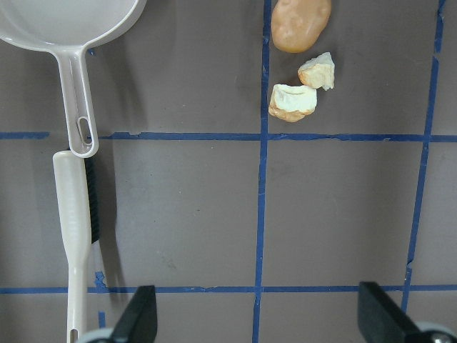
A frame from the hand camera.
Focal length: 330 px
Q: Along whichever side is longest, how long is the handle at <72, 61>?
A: around 0.12 m
